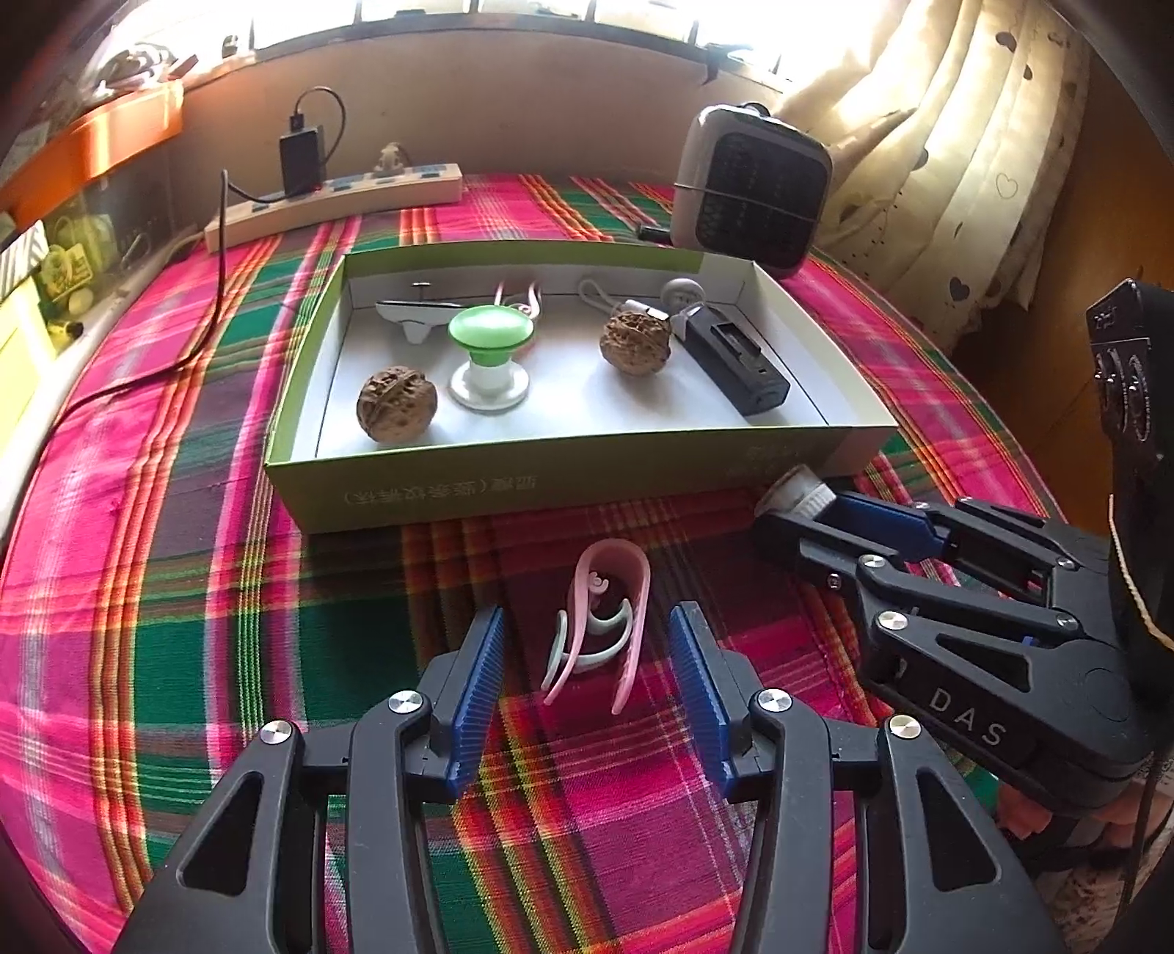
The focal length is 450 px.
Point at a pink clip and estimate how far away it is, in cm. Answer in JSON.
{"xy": [609, 558], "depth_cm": 12.9}
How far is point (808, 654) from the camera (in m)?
0.136
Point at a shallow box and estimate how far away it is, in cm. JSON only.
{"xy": [593, 435], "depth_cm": 12.5}
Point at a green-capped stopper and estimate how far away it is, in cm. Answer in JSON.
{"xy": [491, 332], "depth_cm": 15.7}
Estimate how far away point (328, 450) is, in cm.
14.9
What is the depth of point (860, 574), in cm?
10.3
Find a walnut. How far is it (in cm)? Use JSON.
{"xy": [397, 398], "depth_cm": 14.3}
